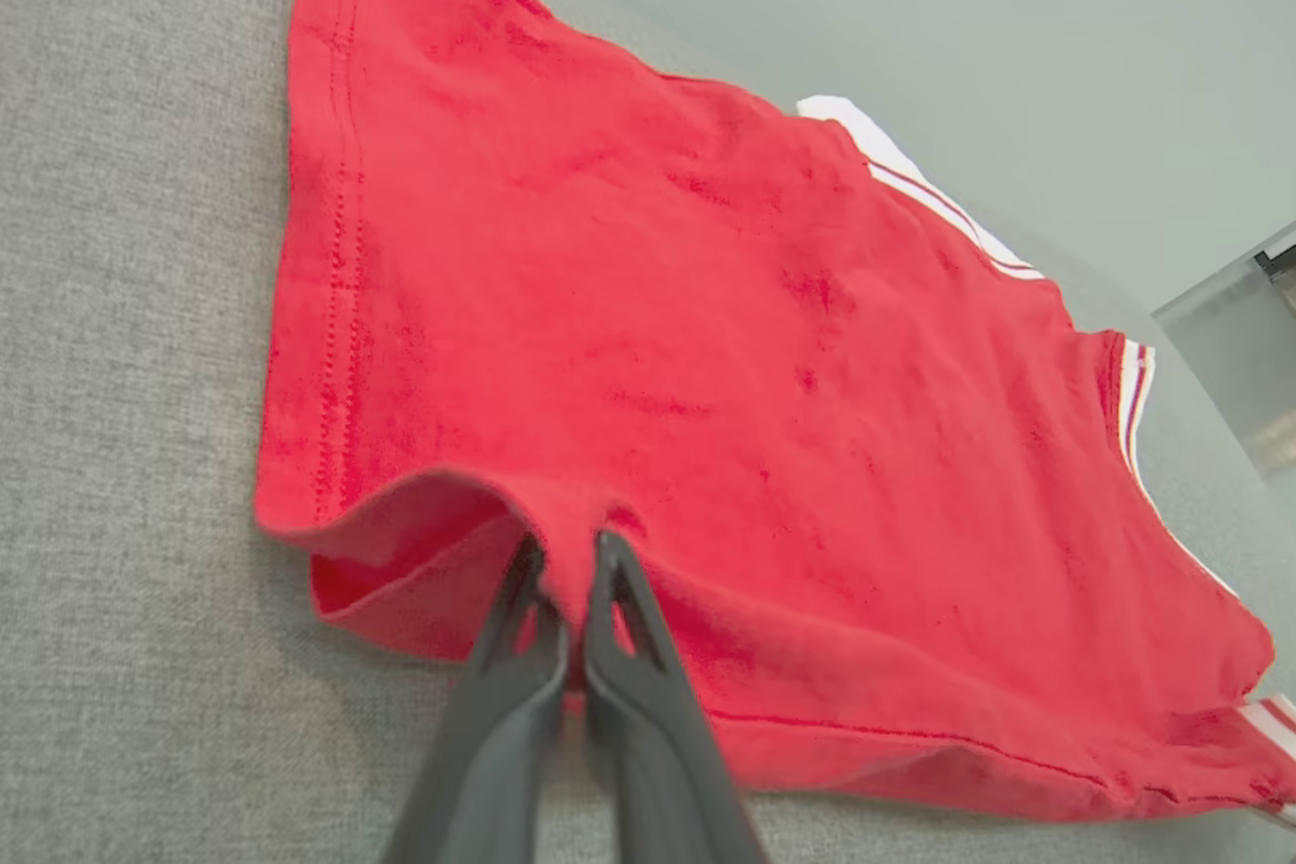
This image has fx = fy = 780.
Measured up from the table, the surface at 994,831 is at 0 cm.
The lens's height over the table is 15 cm.
